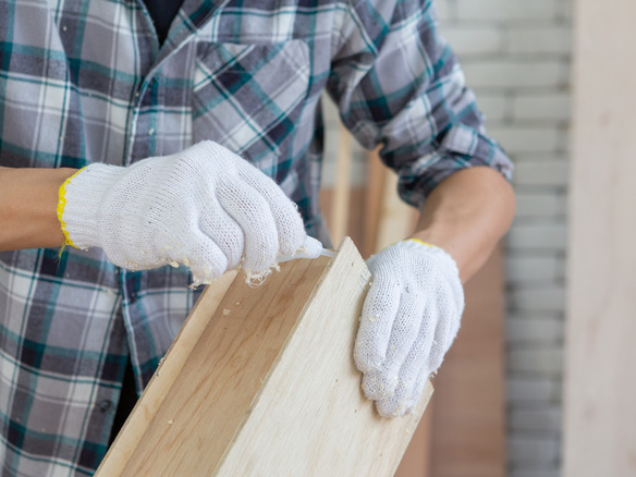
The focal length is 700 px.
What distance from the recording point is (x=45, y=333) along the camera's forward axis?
1.00 m

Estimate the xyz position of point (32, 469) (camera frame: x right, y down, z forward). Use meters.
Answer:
(-0.43, 0.35, 1.05)

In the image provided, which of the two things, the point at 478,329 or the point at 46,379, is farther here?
the point at 478,329

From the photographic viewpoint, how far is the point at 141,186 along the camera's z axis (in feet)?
2.36

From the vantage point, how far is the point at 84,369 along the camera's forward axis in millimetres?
1014

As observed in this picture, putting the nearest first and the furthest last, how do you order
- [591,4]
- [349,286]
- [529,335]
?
[349,286] → [591,4] → [529,335]

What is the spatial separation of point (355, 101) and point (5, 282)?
2.03 ft

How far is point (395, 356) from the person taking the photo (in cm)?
85

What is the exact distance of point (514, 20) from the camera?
214 centimetres

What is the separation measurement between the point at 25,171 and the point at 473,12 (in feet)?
5.59

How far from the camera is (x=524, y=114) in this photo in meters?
2.20

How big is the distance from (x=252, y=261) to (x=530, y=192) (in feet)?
5.54

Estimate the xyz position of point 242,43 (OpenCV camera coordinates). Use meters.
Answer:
(-0.11, -0.28, 1.01)

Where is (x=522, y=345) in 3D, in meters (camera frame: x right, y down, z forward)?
(0.67, 0.35, 2.32)

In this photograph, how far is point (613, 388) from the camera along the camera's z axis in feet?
6.37

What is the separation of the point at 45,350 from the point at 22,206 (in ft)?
1.13

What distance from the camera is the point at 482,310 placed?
2.17m

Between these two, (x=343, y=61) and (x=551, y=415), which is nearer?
(x=343, y=61)

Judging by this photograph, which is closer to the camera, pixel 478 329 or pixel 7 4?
pixel 7 4

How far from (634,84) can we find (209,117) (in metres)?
1.38

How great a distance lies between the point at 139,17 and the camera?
0.94m

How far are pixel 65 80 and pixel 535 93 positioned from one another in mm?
1631

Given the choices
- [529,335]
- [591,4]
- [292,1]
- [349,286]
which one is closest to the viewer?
[349,286]
